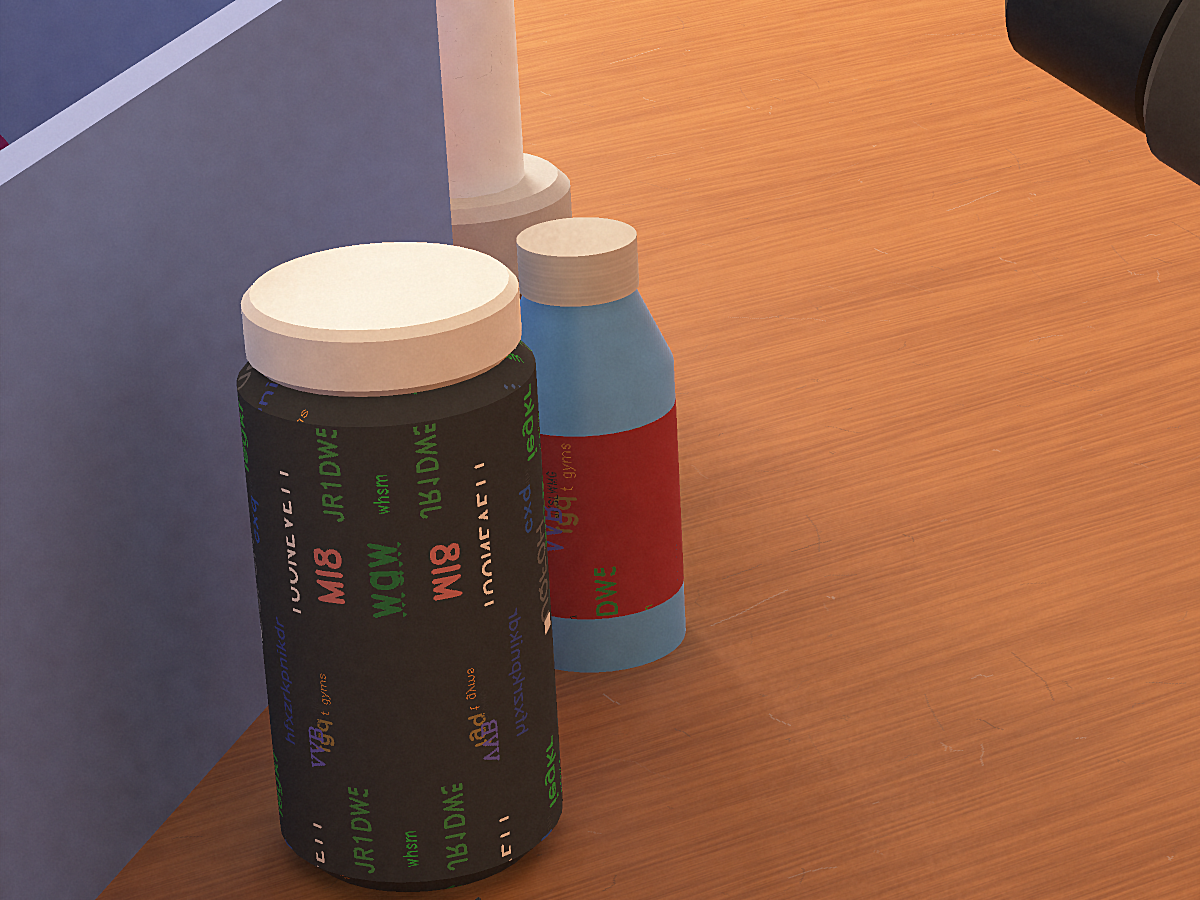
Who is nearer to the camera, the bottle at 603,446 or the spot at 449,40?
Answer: The bottle at 603,446
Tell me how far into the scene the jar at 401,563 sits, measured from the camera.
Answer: Roughly 0.704 m
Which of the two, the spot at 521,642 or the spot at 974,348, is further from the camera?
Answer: The spot at 974,348
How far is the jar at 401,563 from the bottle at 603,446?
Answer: Roughly 0.123 m
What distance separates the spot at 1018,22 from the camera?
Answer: Roughly 0.779 m
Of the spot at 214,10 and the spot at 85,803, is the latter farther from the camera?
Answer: No
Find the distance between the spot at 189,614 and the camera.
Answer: Roughly 0.783 m
